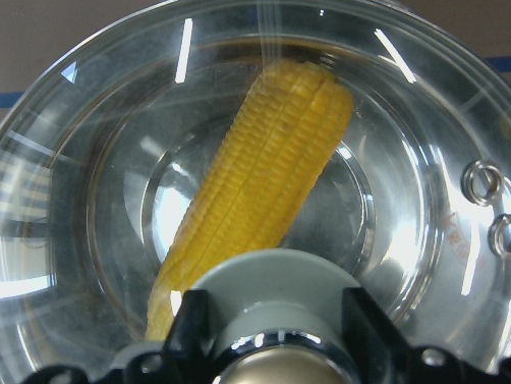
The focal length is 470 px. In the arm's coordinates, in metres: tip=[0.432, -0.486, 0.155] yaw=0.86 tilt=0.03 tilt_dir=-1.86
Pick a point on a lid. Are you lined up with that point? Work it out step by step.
Lid: pixel (433, 201)
Where the gripper would land: (275, 313)
Gap right in the image ≈ 0.086 m
Gap up in the image ≈ 0.016 m
Image right, in the arm's axes = (cos(yaw), sin(yaw)) = (cos(0.86), sin(0.86)) = (0.652, 0.758)
Image up, in the arm's axes = (-sin(yaw), cos(yaw)) = (-0.758, 0.652)
Move = gap right × image right + gap up × image up = 0.086 × (0.652, 0.758) + 0.016 × (-0.758, 0.652) = (0.044, 0.076) m
New position = tip + move = (0.432, -0.486) + (0.044, 0.076) = (0.476, -0.410) m
Distance to move = √(0.044² + 0.076²) = 0.088 m
Lined up (within 0.02 m)? 0.088 ≥ 0.02, so no
